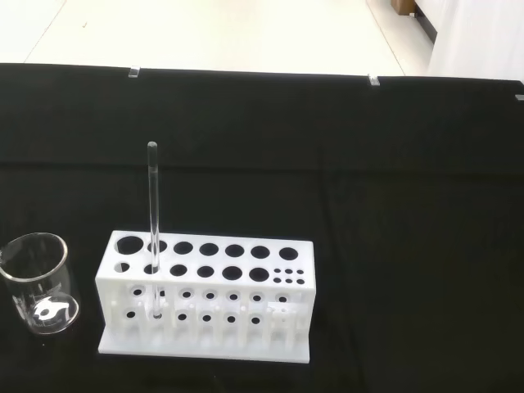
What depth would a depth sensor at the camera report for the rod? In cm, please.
43.0 centimeters
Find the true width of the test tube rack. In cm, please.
13.2 centimeters
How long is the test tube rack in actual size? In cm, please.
22.7 centimeters
